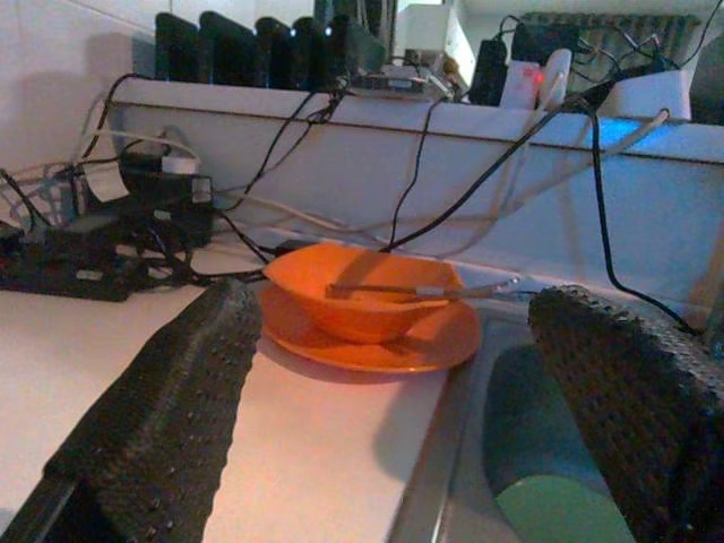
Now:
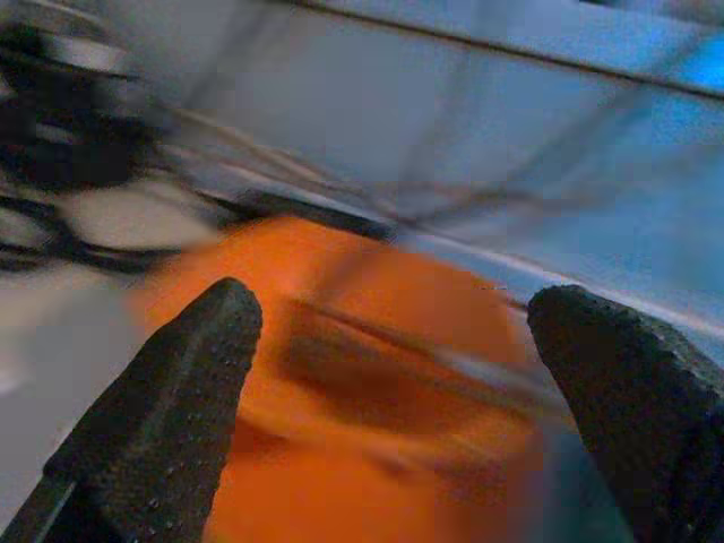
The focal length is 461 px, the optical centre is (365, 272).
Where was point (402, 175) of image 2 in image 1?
[389, 218]
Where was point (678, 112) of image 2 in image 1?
[542, 158]
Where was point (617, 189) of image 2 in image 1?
[521, 207]
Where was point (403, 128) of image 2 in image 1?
[386, 188]
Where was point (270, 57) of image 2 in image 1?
[297, 154]
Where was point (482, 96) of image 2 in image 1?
[431, 162]
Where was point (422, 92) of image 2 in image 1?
[395, 164]
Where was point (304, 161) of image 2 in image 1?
[324, 217]
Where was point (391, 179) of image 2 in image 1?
[383, 221]
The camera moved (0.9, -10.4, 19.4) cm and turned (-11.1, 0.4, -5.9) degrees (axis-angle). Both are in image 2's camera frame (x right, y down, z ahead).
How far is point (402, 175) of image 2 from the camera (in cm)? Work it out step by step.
Match in image 1: (389, 218)
Lens distortion: small
Corrected for the turn = (389, 218) rotated by (11.1, -0.4, 5.9) degrees = (397, 127)
Parallax in y = 127 − 175 = -48 px
Pixels from centre = 127 − 272 = -145 px
Depth = (focal length × move down − pixels from centre × move ahead) ÷ parallax = (461 × (-10.4) − (-145) × 19.4) ÷ (-48) = (-4794.4 − (-2813)) ÷ (-48) = -1981.4 ÷ (-48) = 41.3 cm
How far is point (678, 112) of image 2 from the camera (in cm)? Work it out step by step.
Match in image 1: (542, 158)
Lens distortion: small
Corrected for the turn = (542, 158) rotated by (11.1, -0.4, 5.9) degrees = (566, 78)
Parallax in x = 566 − 678 = -112 px
Pixels from centre = 566 − 365 = 201 px
Depth = (focal length × move right − pixels from centre × move ahead) ÷ parallax = (461 × 0.9 − 201 × 19.4) ÷ (-112) = (414.9 − 3899.4) ÷ (-112) = -3484.5 ÷ (-112) = 31.1 cm
